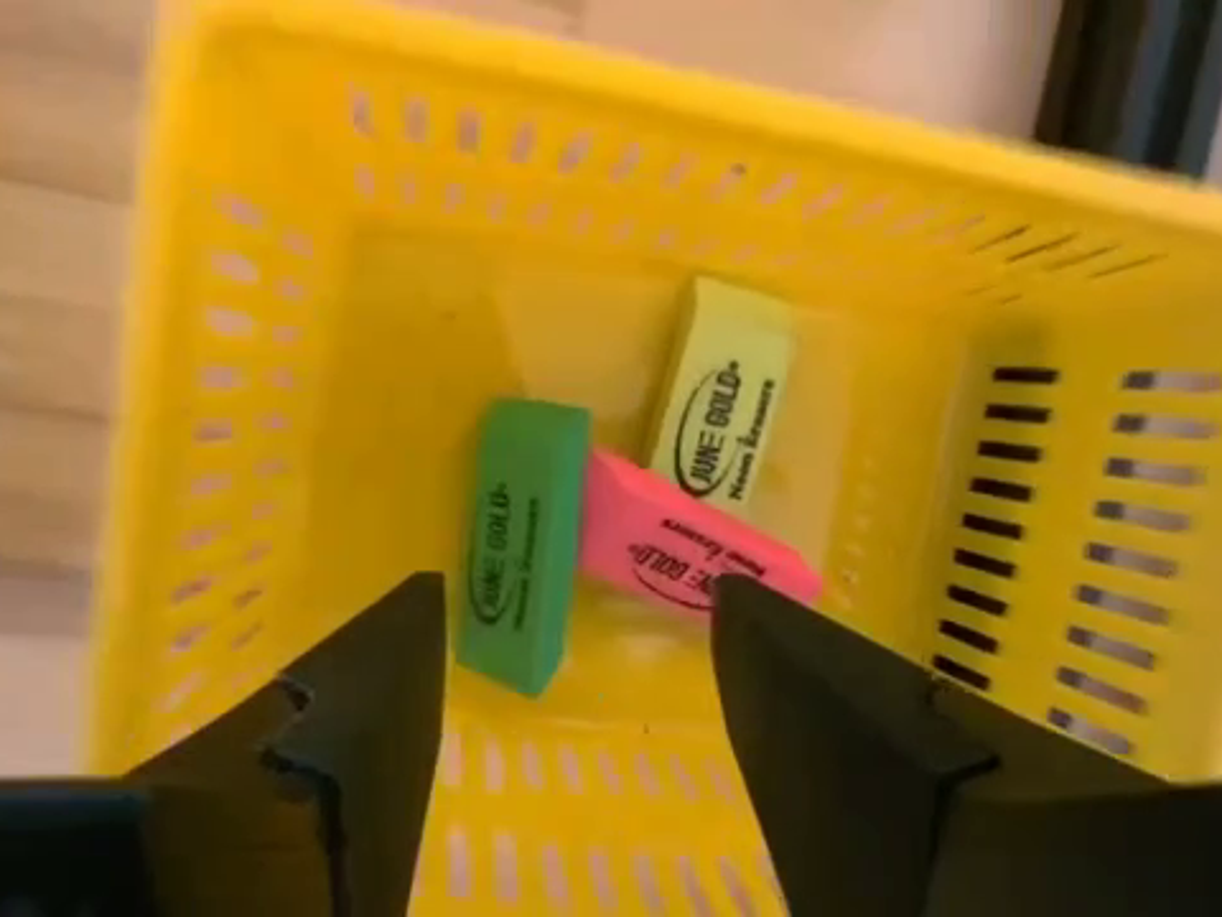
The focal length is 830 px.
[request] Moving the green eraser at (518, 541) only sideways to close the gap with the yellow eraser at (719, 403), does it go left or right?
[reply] right
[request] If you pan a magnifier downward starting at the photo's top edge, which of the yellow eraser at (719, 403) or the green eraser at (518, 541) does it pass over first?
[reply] the yellow eraser
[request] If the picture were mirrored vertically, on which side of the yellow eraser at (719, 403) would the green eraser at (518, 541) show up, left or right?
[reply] left
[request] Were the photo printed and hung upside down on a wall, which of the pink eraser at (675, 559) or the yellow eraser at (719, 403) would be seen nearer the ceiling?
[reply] the pink eraser
